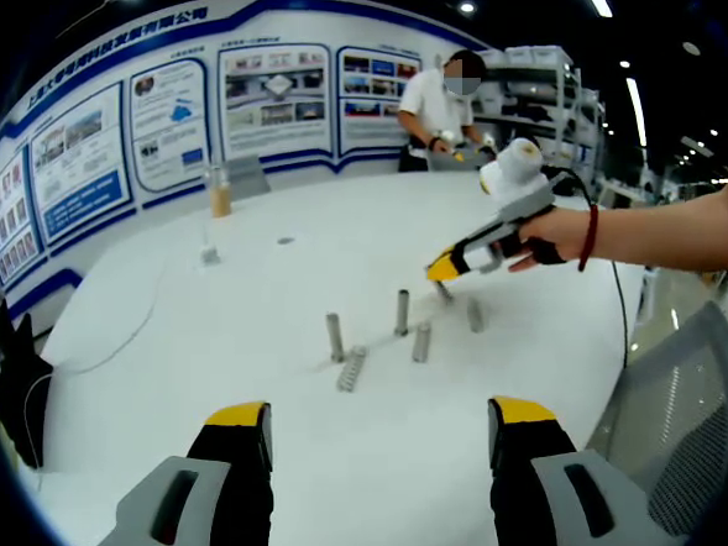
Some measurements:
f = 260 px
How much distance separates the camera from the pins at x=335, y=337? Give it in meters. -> About 0.249 m
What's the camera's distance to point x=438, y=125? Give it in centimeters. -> About 136.4 cm
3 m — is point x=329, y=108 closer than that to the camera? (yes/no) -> Yes
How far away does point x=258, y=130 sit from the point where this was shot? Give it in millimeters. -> About 1785 mm
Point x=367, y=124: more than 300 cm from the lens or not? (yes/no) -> No
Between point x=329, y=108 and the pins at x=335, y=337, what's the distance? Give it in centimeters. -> About 231.8 cm
